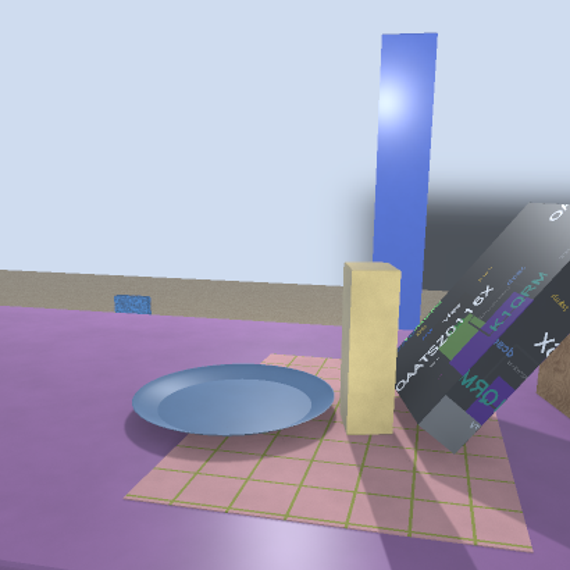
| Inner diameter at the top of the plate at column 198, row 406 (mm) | 183 |
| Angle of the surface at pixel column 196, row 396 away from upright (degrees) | 90 |
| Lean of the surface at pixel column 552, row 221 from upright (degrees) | 40 |
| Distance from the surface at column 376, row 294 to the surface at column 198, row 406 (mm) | 201 |
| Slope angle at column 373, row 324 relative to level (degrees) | 90 |
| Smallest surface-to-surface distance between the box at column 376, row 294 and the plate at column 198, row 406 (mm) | 5 |
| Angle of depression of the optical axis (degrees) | 9 |
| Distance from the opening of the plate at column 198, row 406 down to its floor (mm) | 11 |
